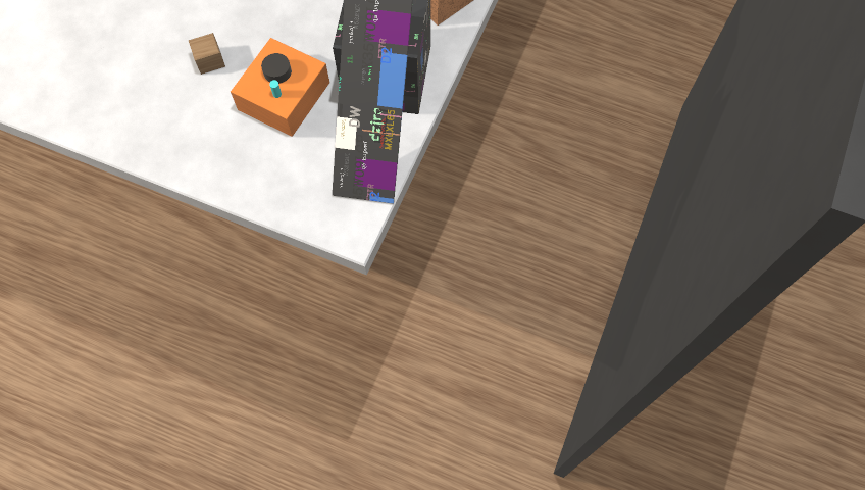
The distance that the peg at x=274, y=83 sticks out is 0.021m.
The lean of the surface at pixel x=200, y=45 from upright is 90°.
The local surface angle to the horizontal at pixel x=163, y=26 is 0°.
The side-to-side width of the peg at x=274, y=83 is 0.010m.
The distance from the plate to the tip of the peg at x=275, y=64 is 0.014m.
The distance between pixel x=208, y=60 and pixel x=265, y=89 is 0.095m.
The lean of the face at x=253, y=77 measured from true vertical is 90°.
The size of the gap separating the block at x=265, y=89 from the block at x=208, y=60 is 0.047m.
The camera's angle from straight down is 23°.
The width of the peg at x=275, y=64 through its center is 0.033m.
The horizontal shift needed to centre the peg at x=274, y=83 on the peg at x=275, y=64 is 0.031m.
